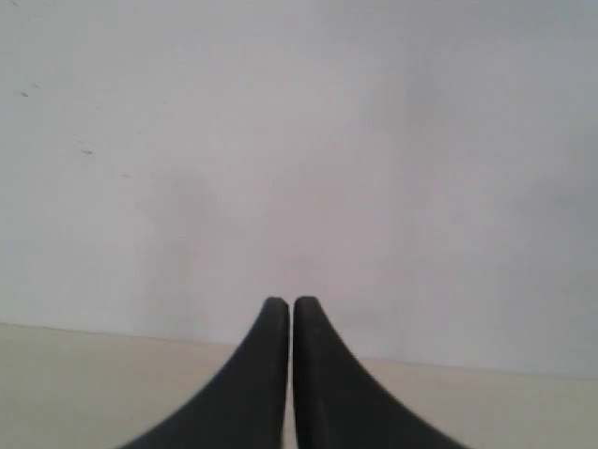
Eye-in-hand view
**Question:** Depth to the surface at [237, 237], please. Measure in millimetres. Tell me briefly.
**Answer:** Looks like 671 mm.

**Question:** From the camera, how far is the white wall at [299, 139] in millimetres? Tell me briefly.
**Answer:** The depth is 613 mm.

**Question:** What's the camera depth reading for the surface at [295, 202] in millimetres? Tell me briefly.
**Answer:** About 643 mm from the camera.

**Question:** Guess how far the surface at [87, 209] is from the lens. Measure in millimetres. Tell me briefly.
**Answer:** It's 680 mm away.

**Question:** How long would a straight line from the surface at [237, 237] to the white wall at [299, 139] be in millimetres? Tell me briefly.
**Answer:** 170 mm

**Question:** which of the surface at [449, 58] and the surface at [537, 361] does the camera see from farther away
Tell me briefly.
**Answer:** The surface at [537, 361] is more distant.

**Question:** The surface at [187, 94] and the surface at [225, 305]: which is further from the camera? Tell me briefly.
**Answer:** Looks like the surface at [225, 305].

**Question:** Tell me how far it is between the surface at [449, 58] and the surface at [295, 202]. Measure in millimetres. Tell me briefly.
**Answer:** Approximately 268 mm.

